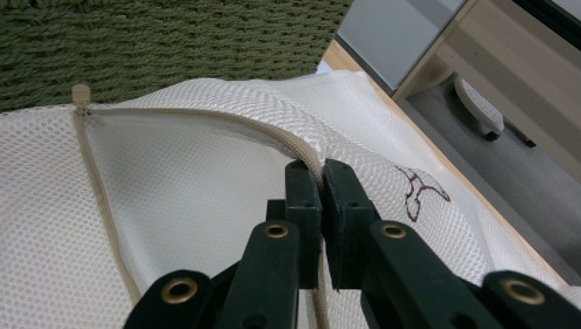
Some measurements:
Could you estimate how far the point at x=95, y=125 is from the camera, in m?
Roughly 0.235m.

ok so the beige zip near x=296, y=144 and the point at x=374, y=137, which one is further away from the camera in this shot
The point at x=374, y=137.

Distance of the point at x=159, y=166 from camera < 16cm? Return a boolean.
False

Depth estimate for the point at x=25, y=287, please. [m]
Roughly 0.181m.

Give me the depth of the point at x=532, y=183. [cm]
Roughly 151.1cm.

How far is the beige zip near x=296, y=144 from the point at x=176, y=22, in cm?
Roughly 17.2cm.

